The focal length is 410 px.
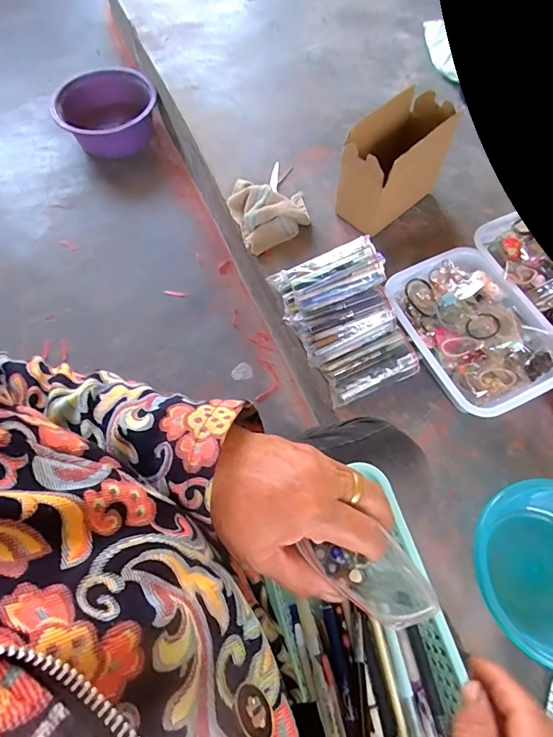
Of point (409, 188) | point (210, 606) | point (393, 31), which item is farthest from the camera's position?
point (393, 31)

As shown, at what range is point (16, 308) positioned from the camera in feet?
3.443

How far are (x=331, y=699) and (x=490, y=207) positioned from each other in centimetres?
93.2

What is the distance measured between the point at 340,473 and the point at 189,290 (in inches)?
33.40

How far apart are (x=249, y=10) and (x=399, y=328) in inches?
42.11

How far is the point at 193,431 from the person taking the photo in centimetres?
25.3

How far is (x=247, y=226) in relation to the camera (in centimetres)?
81.6

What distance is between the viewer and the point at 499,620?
0.525 meters

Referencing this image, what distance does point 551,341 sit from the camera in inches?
26.38

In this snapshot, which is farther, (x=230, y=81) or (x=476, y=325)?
(x=230, y=81)

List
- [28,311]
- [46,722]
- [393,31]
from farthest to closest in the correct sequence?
[393,31] > [28,311] > [46,722]

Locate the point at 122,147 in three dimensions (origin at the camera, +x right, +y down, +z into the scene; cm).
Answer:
(-45.3, -65.2, 119.2)

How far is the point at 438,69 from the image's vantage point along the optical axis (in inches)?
40.40

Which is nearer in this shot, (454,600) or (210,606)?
(210,606)

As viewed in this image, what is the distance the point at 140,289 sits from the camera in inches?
39.56

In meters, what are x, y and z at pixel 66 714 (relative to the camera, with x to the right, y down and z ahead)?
(-0.056, 0.093, 0.108)

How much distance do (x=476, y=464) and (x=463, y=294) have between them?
11.35 inches

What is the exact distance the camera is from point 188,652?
7.11 inches

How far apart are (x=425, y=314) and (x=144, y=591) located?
0.639m

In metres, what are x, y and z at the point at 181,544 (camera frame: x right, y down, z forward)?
(-0.051, 0.093, 0.215)

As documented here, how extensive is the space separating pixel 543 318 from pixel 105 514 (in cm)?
74.0

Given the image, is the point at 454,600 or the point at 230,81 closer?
the point at 454,600

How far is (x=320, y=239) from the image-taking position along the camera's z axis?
2.807 ft
